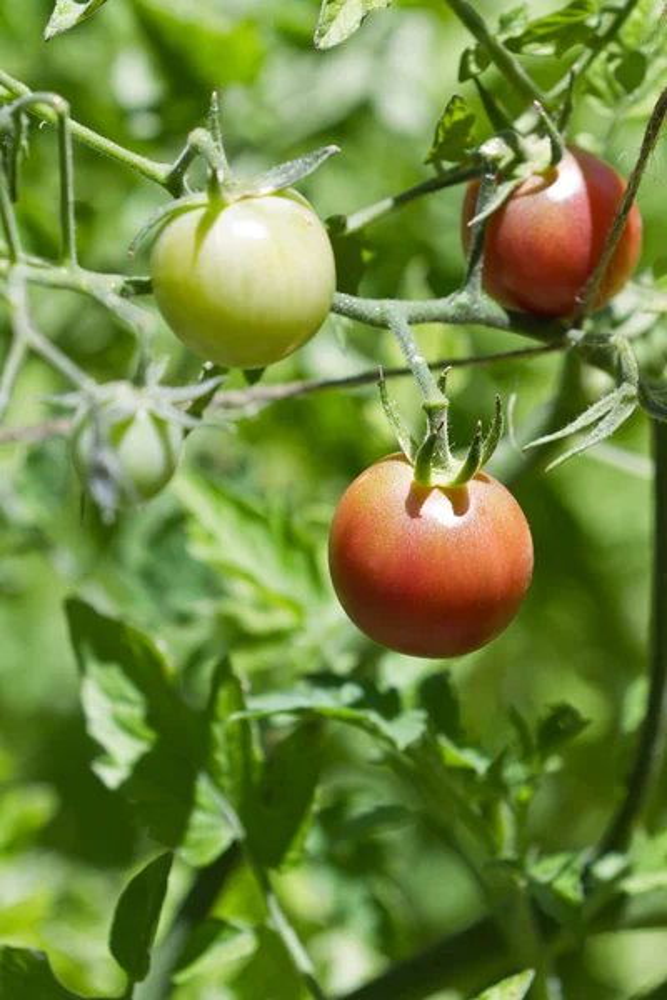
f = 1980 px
(1) how wide the reddish purple tomato at (x=429, y=560) is in centimetres? Leave out the unit.
Solution: 3.3
(2) How long does the tomato calyx at (x=230, y=184) measure from end to end in centimetres? Leave out the unit.
Solution: 3.4
(3) What gripper opening do I need for the small green tomato at (x=244, y=279) in centimetres? Leave out the unit.
Solution: 2.7
